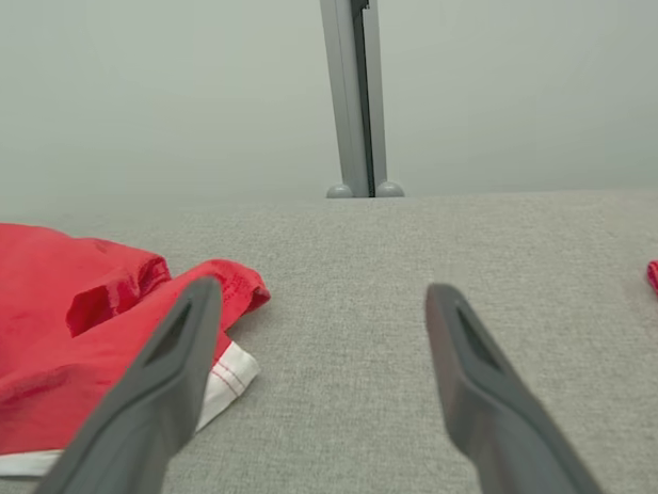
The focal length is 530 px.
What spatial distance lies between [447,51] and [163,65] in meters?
0.37

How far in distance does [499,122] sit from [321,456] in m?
0.55

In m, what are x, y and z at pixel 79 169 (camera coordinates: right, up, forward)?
(-0.386, 0.121, 0.810)

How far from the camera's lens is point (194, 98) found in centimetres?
71.6

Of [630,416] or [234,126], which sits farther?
[234,126]

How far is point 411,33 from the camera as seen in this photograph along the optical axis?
2.057 ft

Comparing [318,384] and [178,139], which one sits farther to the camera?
[178,139]

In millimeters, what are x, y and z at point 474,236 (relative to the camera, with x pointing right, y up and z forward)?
(99, 8, 359)

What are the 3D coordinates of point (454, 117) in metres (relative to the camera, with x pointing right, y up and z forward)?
(0.159, 0.164, 0.668)

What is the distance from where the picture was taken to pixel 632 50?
58.8 centimetres

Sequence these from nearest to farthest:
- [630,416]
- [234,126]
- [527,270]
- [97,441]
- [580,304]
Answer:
[97,441] < [630,416] < [580,304] < [527,270] < [234,126]

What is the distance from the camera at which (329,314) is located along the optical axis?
295 millimetres

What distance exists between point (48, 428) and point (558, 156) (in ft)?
2.09

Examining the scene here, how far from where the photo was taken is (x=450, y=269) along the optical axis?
1.053 ft

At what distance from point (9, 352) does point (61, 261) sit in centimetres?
7.0

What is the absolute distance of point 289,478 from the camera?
8.23 inches

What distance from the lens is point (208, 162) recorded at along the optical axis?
2.498ft

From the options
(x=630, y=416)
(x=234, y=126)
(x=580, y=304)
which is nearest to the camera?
(x=630, y=416)

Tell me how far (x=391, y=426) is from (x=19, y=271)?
0.806 ft

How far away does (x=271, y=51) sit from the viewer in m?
0.67

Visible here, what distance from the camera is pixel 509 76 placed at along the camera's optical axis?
629mm

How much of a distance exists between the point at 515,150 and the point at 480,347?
0.64 m

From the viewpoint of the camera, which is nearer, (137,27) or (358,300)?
(358,300)
